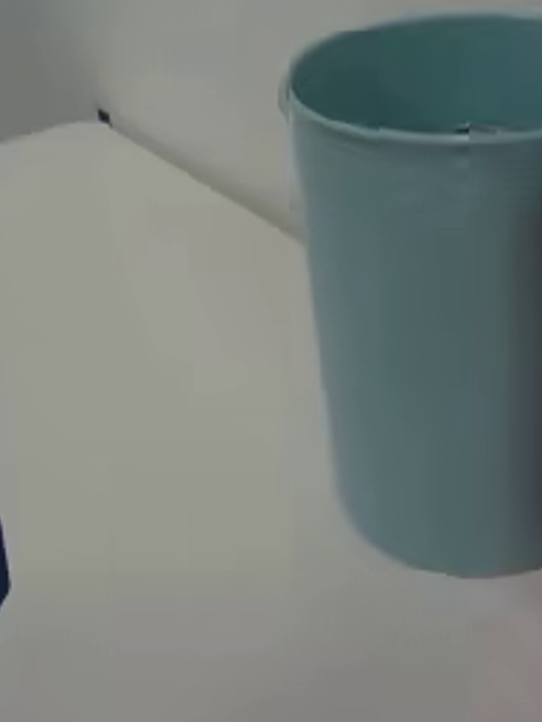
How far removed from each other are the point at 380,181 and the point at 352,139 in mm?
19

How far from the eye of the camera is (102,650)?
51.3 centimetres

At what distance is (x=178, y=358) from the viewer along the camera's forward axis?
0.70 m

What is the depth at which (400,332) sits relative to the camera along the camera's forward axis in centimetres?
45.8

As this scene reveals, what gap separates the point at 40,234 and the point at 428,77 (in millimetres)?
422

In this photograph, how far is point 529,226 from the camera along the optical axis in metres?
0.41

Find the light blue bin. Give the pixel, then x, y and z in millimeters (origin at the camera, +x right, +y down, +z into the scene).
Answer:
(467, 296), at (78, -26, 434)

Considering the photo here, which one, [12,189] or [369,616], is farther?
[12,189]

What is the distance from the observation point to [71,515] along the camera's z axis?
592 millimetres

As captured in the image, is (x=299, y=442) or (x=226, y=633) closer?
(x=226, y=633)

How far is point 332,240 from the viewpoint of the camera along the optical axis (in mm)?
462

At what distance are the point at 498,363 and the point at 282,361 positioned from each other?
9.90 inches

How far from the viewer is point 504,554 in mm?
511

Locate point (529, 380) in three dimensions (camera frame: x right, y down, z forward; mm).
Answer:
(107, 8, 457)

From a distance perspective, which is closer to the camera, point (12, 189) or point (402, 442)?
point (402, 442)

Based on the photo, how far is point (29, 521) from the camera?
591 millimetres

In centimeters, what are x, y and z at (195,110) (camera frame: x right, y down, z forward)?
(-6.3, -20.7, 91.3)

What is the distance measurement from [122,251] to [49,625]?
36.1cm
